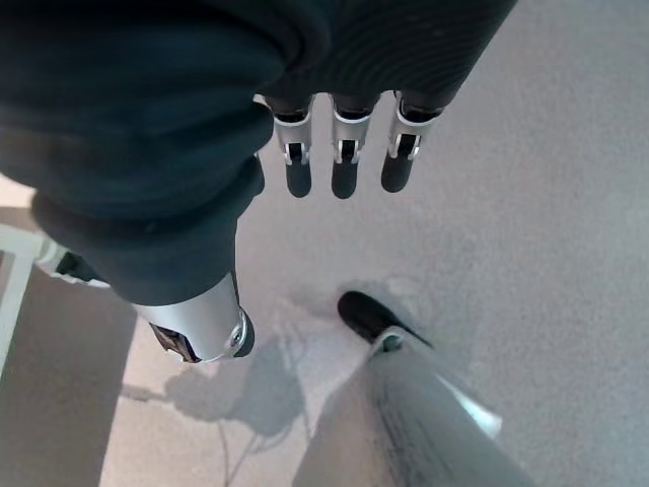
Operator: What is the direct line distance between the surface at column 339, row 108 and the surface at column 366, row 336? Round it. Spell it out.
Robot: nineteen inches
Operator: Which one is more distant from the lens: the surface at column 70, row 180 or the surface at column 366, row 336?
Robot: the surface at column 366, row 336
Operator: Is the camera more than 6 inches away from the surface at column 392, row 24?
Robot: no
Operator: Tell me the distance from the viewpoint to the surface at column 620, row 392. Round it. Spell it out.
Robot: twenty inches
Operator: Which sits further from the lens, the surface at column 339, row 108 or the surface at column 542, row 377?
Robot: the surface at column 542, row 377
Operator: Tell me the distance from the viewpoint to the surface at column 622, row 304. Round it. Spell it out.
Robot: twenty-one inches
